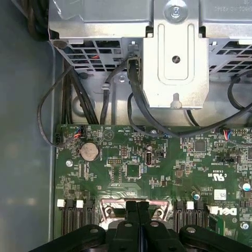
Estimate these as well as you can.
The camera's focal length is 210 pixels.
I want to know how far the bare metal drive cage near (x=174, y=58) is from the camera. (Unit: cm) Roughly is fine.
about 15cm
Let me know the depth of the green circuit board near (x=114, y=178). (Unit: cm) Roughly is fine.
about 23cm
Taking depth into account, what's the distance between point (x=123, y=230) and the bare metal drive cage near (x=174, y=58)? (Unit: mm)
about 120mm
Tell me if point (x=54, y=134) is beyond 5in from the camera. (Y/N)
Y
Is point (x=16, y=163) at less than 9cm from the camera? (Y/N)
N
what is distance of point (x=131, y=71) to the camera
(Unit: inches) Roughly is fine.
about 7in
